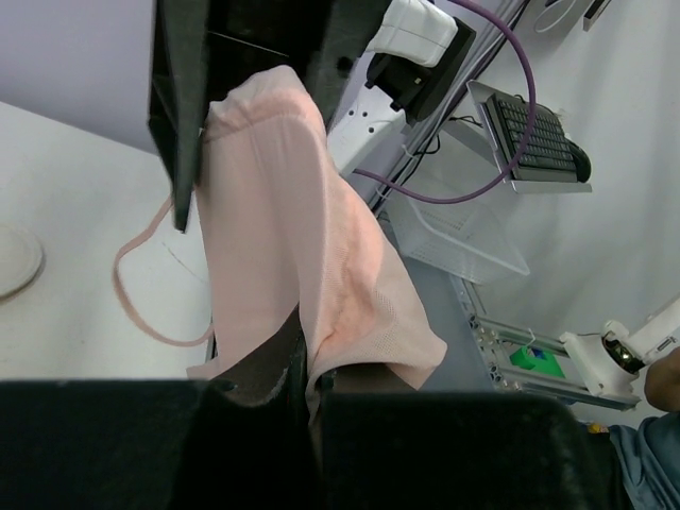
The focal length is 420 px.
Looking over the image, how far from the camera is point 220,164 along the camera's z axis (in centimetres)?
15.7

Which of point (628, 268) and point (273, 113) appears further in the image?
point (628, 268)

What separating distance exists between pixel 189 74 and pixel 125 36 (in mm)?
636

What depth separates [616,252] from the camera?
127.3cm

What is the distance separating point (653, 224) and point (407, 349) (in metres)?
1.42

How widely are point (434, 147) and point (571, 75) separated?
1.073ft

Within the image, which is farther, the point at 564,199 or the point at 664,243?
the point at 664,243

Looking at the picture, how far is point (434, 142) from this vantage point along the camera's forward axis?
83.7 centimetres

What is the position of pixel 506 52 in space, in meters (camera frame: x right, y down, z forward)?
(0.318, -0.389, 0.780)

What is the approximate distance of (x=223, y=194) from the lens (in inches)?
6.21

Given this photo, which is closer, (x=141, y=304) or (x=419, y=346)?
(x=419, y=346)

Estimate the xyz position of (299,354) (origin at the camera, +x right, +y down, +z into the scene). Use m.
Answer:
(-0.009, 0.022, 0.093)

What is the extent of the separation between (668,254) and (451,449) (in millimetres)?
1616

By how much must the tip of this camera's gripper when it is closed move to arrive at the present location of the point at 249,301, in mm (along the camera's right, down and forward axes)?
(-27, -2, 5)

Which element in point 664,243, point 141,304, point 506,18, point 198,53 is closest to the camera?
point 198,53

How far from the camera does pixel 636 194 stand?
1111mm

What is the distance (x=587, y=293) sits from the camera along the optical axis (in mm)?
1406

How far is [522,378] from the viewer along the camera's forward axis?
79.7cm

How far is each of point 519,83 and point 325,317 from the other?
888mm

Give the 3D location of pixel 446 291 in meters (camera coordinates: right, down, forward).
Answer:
(0.236, 0.074, 0.907)

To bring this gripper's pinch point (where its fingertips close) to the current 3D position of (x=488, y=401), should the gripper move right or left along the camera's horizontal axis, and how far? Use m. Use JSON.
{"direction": "right", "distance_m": 0.018}

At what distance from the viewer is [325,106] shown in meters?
0.18

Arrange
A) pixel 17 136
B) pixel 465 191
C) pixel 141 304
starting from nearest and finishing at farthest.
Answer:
pixel 141 304 → pixel 17 136 → pixel 465 191

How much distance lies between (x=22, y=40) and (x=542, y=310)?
5.039 ft

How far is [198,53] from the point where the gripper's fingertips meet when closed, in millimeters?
107

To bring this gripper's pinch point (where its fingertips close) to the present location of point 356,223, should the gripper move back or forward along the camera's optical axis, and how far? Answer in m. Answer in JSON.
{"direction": "back", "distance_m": 0.031}

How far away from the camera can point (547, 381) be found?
821 millimetres
